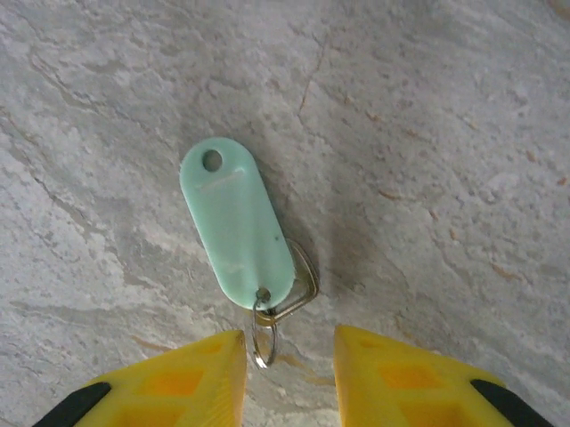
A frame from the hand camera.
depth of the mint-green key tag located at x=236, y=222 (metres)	0.10
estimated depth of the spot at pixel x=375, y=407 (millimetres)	56
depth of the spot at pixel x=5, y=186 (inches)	4
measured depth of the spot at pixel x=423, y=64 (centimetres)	9
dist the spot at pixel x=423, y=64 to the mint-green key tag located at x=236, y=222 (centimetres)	6
